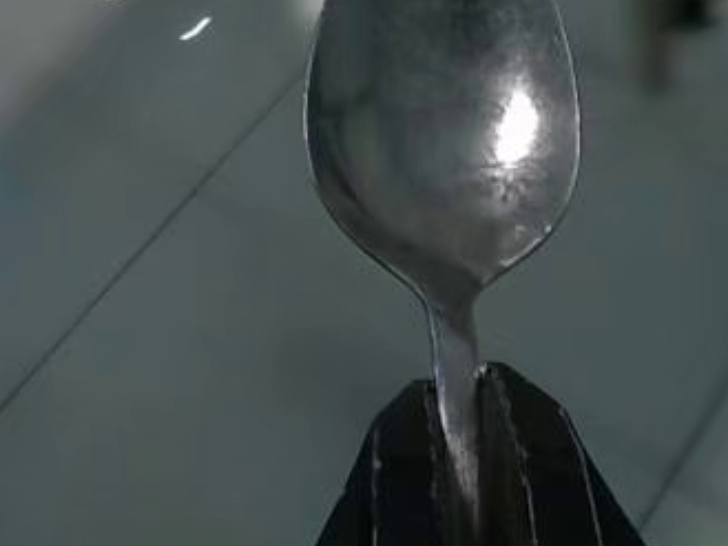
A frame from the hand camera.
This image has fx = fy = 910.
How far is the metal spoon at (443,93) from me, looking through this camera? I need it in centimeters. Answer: 12 cm
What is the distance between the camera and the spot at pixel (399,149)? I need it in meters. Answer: 0.12 m
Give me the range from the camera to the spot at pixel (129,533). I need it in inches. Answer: 31 in
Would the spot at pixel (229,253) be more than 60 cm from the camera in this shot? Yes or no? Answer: Yes
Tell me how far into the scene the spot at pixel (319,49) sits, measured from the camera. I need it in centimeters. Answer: 13 cm
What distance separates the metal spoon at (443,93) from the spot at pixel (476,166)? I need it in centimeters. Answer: 1 cm
